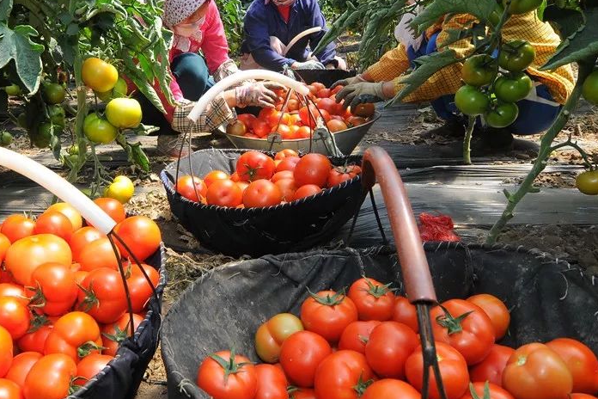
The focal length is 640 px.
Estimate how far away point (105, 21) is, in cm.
129.5
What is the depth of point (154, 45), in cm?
133.9
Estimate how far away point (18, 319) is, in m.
0.936
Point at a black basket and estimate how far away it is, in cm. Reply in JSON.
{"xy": [265, 219], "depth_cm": 126.3}
